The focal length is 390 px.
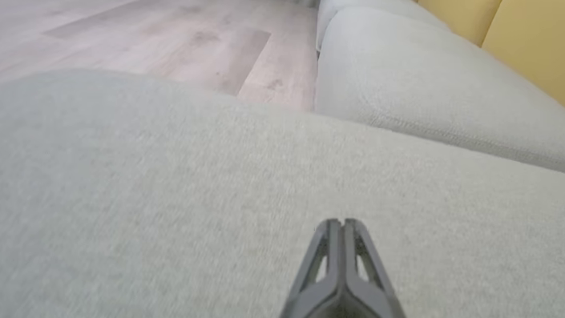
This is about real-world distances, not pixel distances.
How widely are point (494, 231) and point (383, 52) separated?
2.127 feet

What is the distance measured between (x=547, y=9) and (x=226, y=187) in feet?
4.200

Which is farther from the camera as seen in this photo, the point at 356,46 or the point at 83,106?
the point at 356,46

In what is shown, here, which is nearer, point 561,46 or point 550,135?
point 550,135

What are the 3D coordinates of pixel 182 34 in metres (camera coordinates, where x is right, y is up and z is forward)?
(-0.433, 0.544, 1.872)

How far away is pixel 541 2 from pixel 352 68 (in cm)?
82.4

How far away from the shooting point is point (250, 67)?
1694mm

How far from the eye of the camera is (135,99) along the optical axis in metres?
0.363

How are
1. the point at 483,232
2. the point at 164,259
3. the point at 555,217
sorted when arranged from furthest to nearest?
the point at 555,217
the point at 483,232
the point at 164,259

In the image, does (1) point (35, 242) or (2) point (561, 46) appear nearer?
(1) point (35, 242)

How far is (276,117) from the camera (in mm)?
384

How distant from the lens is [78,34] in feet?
5.234

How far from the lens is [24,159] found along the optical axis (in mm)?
255

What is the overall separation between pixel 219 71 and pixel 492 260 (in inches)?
57.01

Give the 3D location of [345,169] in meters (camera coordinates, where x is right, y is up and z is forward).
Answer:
(0.049, -0.008, 0.299)

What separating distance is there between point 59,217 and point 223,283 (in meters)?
0.092

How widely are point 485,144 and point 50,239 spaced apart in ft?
1.885

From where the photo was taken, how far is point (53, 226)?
0.204m

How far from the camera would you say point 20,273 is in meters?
0.177

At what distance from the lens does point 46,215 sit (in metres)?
0.210

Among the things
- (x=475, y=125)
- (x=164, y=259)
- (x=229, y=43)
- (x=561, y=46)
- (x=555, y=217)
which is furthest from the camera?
(x=229, y=43)

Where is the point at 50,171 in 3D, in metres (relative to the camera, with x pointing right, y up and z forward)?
(-0.133, -0.008, 0.246)

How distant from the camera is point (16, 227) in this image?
0.201 meters
